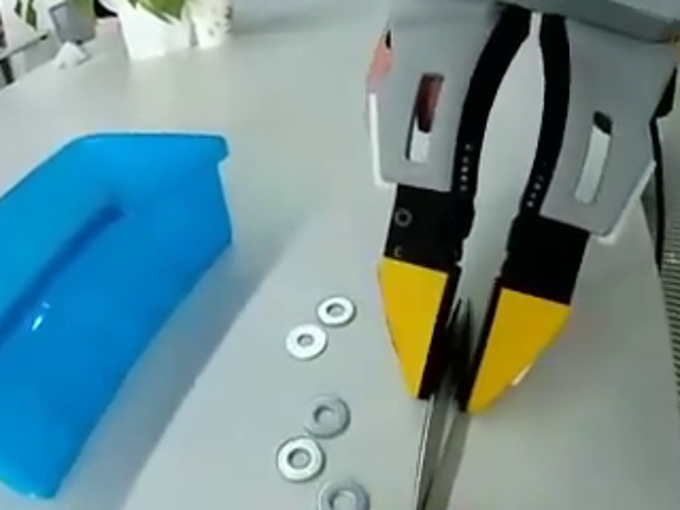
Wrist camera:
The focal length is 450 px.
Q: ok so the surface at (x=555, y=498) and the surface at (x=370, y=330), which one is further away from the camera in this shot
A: the surface at (x=370, y=330)
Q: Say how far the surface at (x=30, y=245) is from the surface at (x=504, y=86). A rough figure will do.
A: 40 cm
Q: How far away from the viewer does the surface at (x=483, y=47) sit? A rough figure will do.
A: 11 cm
